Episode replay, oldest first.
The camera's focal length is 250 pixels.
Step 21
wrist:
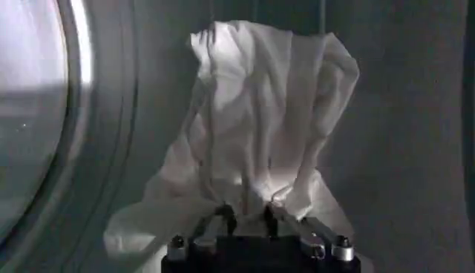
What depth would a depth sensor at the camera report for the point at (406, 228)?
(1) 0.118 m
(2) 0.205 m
(2) 0.205 m
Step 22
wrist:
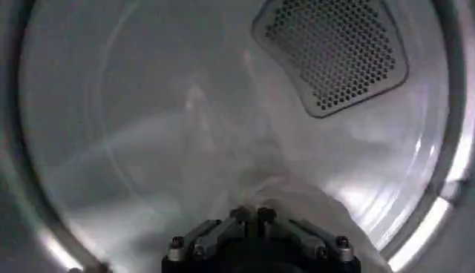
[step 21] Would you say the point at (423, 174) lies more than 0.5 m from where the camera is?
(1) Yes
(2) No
(2) No
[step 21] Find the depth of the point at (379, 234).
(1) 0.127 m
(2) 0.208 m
(2) 0.208 m
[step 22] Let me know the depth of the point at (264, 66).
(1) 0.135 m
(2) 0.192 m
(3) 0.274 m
(2) 0.192 m
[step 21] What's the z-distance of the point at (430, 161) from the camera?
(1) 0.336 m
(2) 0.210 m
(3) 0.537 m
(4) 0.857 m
(2) 0.210 m
